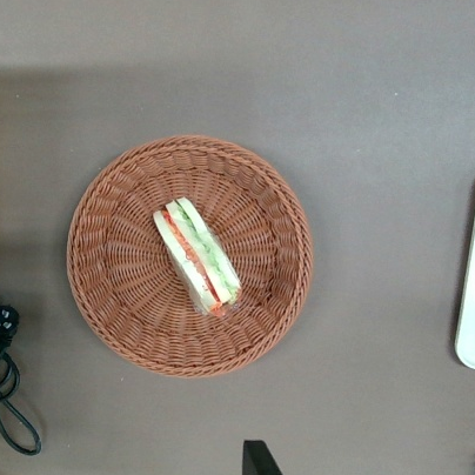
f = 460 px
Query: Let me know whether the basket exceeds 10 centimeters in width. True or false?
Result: True
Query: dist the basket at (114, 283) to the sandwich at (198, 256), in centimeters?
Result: 14.7 centimeters
